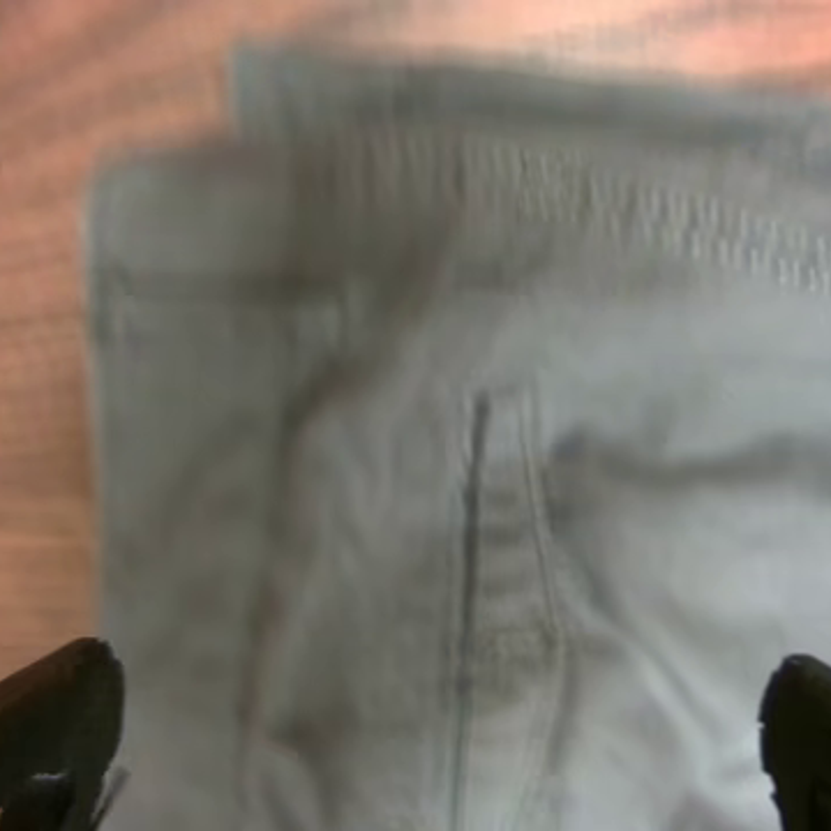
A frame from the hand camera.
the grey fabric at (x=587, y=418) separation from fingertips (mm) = 109
